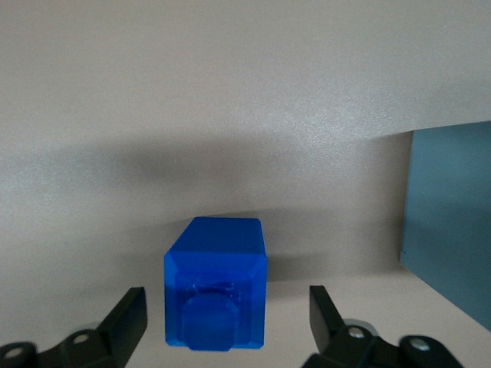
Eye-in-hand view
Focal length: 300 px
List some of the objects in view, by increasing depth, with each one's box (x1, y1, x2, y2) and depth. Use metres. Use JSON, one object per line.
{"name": "blue plastic block", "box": [164, 217, 267, 351], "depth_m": 0.124}
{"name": "blue plastic block", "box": [401, 122, 491, 330], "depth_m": 0.152}

